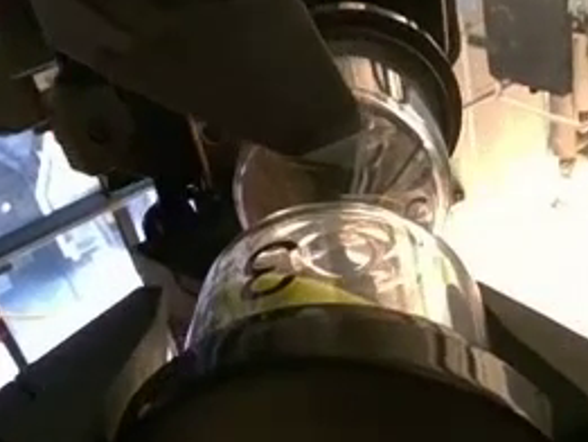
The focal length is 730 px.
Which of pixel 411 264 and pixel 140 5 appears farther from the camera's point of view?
pixel 140 5

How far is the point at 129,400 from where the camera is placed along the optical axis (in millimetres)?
75

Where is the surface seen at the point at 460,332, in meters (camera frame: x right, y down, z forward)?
(0.018, 0.012, 0.081)

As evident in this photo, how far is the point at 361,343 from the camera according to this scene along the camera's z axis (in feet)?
0.228

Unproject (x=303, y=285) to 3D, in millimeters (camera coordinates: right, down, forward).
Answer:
(1, 7, 81)

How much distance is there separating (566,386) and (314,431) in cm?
2.6

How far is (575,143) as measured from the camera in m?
2.473

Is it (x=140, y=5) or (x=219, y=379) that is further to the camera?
(x=140, y=5)

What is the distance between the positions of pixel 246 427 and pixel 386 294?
2.2 cm

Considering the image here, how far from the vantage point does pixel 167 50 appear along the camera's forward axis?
11.3 centimetres

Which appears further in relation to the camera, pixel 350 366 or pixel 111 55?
pixel 111 55

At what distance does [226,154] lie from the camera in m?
0.181

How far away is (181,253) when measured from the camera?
164 millimetres

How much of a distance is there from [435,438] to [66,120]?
0.451 ft

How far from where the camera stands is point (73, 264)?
10.681ft

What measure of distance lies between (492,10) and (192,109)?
93.43 inches

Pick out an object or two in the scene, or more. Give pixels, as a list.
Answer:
- clear glass (336, 287)

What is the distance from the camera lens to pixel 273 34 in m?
0.112
